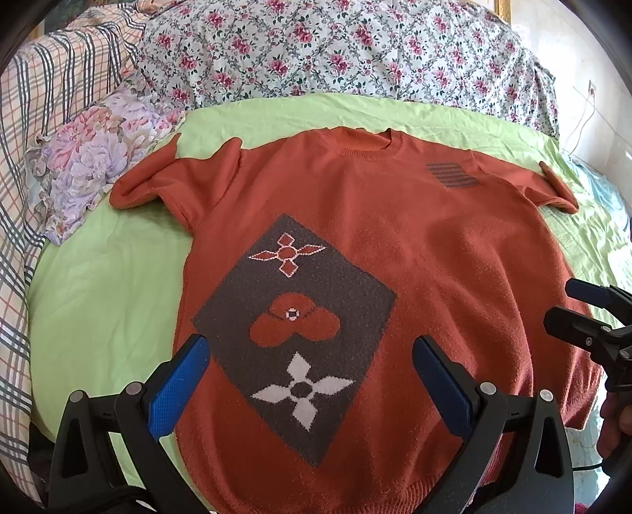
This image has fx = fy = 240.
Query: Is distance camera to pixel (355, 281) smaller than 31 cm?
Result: Yes
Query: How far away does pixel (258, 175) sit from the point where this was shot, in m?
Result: 0.309 m
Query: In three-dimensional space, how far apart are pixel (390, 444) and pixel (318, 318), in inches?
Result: 4.6 in
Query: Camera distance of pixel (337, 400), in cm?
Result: 15.5 cm
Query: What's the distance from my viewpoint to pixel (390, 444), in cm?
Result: 12.9 cm
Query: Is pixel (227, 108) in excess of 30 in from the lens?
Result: No
